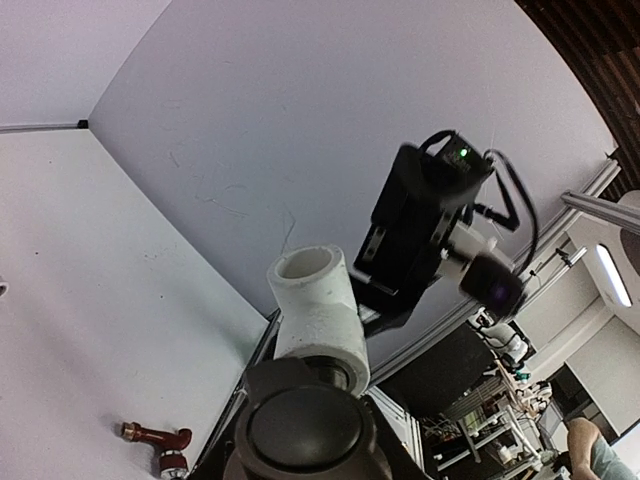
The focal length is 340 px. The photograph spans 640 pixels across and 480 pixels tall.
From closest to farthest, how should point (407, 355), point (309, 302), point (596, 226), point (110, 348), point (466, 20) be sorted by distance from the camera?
point (309, 302), point (110, 348), point (466, 20), point (407, 355), point (596, 226)

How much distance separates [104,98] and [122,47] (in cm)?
15.2

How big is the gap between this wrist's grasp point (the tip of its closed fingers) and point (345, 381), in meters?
0.020

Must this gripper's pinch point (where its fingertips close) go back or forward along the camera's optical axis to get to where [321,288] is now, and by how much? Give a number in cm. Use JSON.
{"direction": "forward", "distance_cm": 3.8}

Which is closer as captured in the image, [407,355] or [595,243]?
[407,355]

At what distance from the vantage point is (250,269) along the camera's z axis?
0.805 metres

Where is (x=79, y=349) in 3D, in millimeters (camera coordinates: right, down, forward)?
(-326, 162, 383)

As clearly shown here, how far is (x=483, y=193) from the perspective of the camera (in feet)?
2.236

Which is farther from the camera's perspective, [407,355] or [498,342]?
[498,342]

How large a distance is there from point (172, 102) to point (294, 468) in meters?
0.845

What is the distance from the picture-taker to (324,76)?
68.1cm

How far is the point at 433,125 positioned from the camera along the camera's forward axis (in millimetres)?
667

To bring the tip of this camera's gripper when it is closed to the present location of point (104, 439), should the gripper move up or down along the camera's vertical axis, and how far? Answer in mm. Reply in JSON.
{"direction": "down", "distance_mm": 207}

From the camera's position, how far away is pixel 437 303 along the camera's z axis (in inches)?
30.22

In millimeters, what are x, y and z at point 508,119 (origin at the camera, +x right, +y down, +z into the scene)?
(431, -250, 632)

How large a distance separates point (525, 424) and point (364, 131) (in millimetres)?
2296

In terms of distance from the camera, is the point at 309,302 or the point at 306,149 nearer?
the point at 309,302

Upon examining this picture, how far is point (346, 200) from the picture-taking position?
2.422 feet

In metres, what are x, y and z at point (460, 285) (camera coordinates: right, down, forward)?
(0.121, 0.042, 0.256)

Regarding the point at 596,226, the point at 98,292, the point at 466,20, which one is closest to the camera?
the point at 98,292

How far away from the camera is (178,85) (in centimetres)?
73.1

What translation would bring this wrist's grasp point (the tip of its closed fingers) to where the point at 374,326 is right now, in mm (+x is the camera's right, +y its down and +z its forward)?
(46, 16, 148)

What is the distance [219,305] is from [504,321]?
23.47 inches

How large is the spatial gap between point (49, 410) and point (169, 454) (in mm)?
163

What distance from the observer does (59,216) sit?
0.505 metres

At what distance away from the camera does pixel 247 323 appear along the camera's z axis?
2.427 ft

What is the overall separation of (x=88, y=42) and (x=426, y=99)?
0.767m
